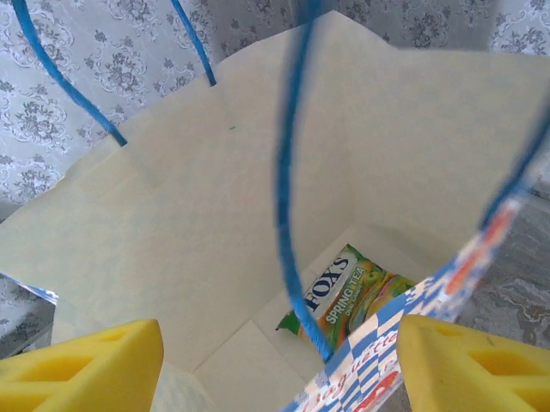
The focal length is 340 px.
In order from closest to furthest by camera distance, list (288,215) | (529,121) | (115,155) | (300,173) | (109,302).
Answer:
(529,121) → (115,155) → (109,302) → (300,173) → (288,215)

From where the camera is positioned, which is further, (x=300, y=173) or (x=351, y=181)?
(x=351, y=181)

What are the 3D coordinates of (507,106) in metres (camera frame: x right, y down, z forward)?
(0.129, -0.056, 0.185)

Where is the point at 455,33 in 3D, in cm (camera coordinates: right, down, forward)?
(20.8, -20.1, 38.6)

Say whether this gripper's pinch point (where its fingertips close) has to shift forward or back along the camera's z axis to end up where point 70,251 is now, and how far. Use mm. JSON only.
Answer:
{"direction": "forward", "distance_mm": 118}

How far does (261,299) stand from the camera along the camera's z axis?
16.27 inches

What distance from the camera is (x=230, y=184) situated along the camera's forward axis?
0.292 meters

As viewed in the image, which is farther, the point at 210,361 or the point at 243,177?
the point at 210,361

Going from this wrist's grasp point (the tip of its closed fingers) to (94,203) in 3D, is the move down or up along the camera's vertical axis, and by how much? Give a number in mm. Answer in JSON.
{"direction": "up", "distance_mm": 37}

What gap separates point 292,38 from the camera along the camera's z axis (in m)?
0.242

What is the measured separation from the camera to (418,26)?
0.416 meters

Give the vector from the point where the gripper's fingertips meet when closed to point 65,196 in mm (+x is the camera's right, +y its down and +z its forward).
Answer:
(-126, -42, 104)

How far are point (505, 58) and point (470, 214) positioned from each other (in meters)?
0.132

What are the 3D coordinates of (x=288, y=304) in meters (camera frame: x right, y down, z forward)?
(0.015, 0.120, 0.410)

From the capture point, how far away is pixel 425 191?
288 millimetres

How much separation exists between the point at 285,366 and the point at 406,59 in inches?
12.44

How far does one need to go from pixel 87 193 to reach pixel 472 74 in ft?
0.781

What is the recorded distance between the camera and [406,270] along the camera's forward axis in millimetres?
395

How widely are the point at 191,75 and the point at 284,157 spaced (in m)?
0.259

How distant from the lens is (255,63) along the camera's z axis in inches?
9.49

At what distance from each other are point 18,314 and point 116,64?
0.402 metres

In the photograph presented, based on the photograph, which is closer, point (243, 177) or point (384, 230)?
point (243, 177)

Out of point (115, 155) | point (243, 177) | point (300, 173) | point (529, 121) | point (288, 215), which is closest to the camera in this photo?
point (529, 121)

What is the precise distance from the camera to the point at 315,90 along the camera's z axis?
280 millimetres

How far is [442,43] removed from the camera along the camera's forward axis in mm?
406

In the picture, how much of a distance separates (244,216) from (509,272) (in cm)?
29.5

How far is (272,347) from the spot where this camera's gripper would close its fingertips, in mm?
313
